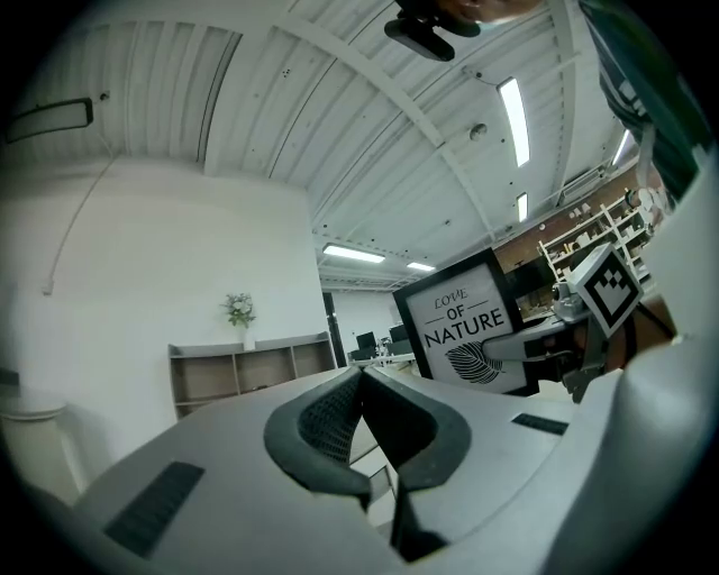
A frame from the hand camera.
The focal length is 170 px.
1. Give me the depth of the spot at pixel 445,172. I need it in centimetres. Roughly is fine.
Looks like 221 cm.
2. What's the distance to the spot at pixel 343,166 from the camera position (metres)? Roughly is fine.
It's about 1.82 m away.
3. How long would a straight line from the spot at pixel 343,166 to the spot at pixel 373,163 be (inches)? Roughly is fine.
16 in
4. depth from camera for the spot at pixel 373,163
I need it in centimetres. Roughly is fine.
Approximately 188 cm.
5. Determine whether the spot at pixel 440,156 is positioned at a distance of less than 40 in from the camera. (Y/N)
N
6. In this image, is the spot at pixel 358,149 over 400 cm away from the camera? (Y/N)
N
